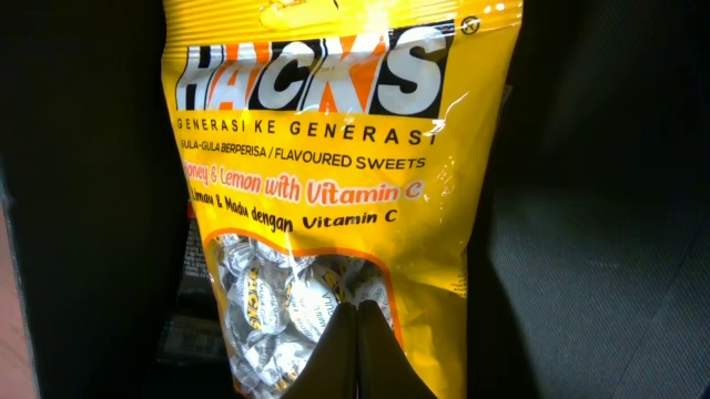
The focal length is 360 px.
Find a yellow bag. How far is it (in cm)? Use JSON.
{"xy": [323, 145], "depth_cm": 9.4}
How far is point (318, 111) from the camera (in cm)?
9.4
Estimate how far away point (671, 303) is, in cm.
10.2
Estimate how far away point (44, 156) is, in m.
0.10
